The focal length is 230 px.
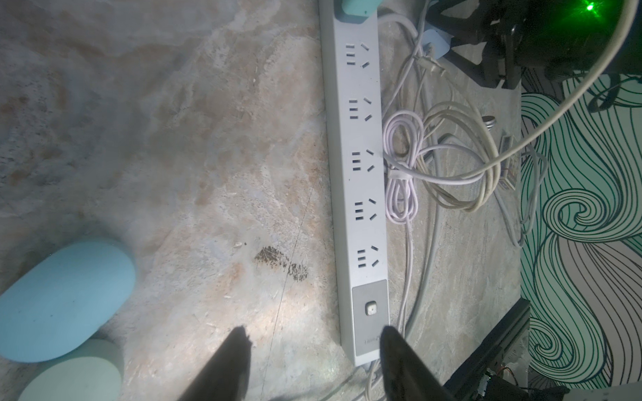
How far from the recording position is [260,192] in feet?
0.634

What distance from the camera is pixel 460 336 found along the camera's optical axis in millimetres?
415

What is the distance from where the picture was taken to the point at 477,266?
0.444 meters

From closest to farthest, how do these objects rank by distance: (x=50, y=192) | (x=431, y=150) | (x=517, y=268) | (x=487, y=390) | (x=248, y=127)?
(x=50, y=192) < (x=248, y=127) < (x=431, y=150) < (x=487, y=390) < (x=517, y=268)

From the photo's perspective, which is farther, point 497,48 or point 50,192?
point 497,48

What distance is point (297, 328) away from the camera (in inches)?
8.57

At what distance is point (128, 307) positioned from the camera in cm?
14.5

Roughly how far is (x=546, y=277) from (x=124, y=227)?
0.852 m

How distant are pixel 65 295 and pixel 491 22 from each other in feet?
1.280

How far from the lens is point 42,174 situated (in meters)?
0.124

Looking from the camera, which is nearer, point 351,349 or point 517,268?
point 351,349

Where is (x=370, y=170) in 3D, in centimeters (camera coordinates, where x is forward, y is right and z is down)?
(21.9, 4.6, -2.6)

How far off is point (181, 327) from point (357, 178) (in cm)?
17.6

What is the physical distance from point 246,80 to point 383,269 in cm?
20.1

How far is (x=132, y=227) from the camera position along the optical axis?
0.479 ft

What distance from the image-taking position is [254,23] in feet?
0.615

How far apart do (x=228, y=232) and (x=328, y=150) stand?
11.7 cm

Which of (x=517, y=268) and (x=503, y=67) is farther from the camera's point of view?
(x=517, y=268)

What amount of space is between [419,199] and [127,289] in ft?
1.052

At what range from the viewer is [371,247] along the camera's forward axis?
0.735ft

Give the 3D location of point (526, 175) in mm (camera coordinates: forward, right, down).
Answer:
(584, 498, -56)

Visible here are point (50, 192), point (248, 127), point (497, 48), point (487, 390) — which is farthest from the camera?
point (487, 390)

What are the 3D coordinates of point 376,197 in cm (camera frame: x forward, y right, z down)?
(22.4, 5.2, -0.3)
